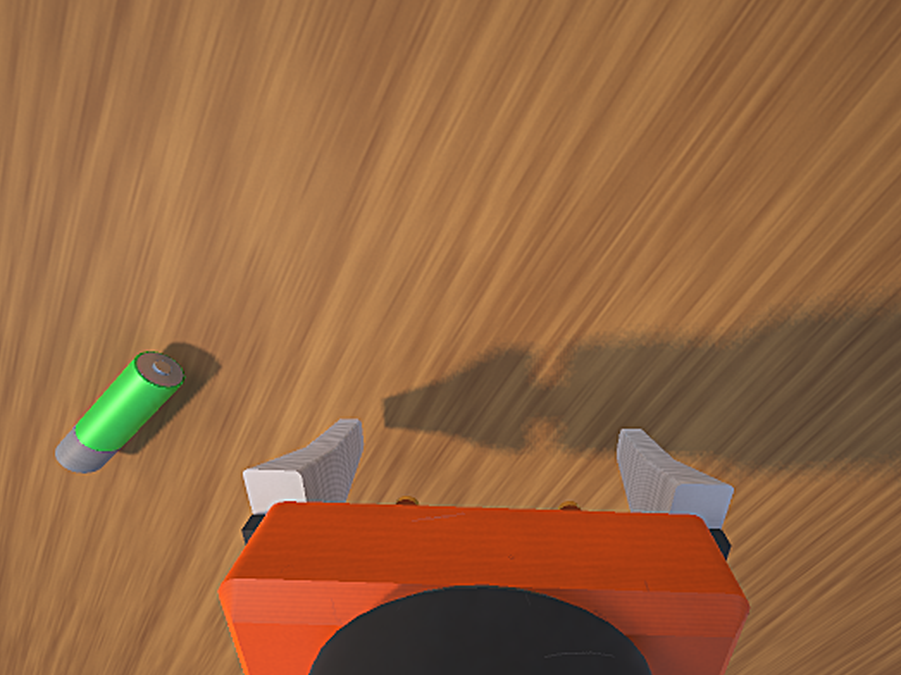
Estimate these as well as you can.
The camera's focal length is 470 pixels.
**Compute the lateral displacement of the battery at [119, 412] from the center of the fingertips. Measure in millimeters. Roughly is fine.**
113 millimetres to the left, approximately.

**What is the projected distance from the fingertips to pixel [545, 157] along the approach direction (millimeters)? Roughly is fine.**
10 millimetres from the fingertips.

**How much left-right adjustment before the fingers are lined up with pixel [104, 93] (millimeters)? Roughly is fine.**
From here, 97 millimetres to the left.

**Tell me which way, left or right, the TCP should go for pixel [781, 317].**
Right, I think.

